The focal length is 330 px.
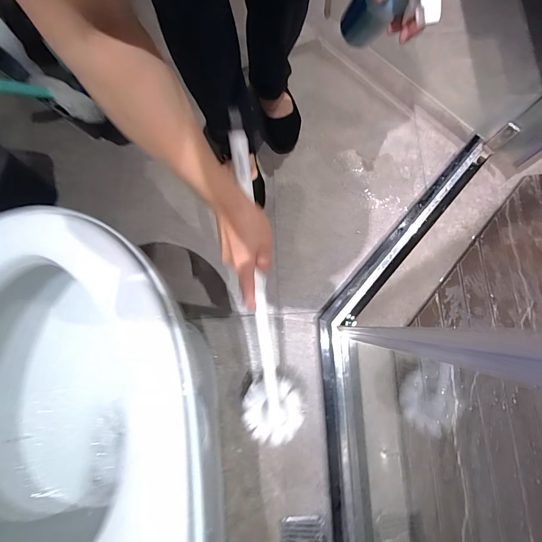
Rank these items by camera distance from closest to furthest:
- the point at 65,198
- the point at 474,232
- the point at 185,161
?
the point at 185,161 < the point at 474,232 < the point at 65,198

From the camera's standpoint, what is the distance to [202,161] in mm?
341

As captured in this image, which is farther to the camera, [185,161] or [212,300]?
[212,300]

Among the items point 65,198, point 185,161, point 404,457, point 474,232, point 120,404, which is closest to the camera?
point 185,161

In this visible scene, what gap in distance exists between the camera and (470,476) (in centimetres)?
65.1

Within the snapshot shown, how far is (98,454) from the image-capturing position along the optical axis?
1.768 ft

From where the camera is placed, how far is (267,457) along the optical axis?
0.706m

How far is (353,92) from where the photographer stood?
0.826 meters

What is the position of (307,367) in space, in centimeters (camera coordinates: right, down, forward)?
(8.4, 20.4, 72.8)

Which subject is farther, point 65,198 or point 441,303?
point 65,198

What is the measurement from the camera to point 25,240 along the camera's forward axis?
38.4 centimetres

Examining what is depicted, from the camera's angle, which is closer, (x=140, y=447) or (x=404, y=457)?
(x=140, y=447)

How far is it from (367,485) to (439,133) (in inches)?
32.14

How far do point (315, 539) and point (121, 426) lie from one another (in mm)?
446

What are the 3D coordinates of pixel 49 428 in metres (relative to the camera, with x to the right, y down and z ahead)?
(-0.321, 0.228, 0.532)

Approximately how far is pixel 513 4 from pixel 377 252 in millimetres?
820

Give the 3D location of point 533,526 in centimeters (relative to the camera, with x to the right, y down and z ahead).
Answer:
(49.8, 47.5, 62.2)

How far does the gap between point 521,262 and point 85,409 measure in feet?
2.942

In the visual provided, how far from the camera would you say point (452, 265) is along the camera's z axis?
2.375 feet

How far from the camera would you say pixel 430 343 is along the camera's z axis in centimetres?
69.2

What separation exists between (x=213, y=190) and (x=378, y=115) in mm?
663

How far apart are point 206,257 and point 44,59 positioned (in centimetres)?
56.3

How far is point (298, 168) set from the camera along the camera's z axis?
2.615 ft
